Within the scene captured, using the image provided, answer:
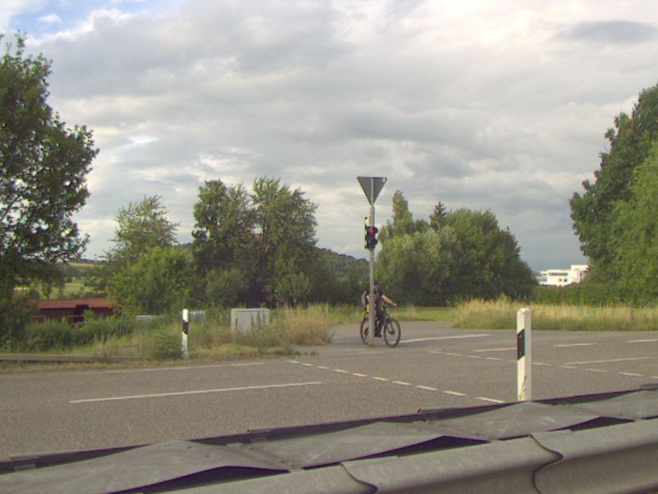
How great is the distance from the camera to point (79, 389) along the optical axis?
1032 centimetres

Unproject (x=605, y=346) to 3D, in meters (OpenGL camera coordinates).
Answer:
(6.17, -2.17, -17.58)

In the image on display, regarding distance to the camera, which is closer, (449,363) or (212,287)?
(449,363)

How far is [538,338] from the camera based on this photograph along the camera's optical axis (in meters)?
20.5

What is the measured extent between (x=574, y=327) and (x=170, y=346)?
14947 millimetres

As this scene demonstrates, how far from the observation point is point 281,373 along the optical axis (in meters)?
12.1

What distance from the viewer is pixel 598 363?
45.2 feet

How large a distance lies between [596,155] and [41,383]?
37.0 meters

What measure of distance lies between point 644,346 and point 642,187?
18.8 meters

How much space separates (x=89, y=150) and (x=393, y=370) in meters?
9.16

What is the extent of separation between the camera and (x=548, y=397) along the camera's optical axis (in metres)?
9.33

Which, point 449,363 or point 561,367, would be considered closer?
point 561,367

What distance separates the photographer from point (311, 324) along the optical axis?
21.1 metres

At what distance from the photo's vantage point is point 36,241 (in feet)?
58.5

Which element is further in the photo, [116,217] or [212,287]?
[116,217]

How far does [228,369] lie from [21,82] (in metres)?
7.56

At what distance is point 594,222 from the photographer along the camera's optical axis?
4018 centimetres

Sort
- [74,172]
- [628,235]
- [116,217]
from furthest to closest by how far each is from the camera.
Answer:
[116,217]
[628,235]
[74,172]

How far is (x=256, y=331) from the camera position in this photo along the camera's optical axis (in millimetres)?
19191

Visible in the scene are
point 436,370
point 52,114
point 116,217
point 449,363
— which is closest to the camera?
point 436,370

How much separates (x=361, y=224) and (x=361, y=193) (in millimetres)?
824

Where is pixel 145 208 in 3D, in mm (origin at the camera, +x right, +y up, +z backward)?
(-18114, 3558, -73563)

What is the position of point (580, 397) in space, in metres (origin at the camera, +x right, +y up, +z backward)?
(2.99, -1.75, -9.35)
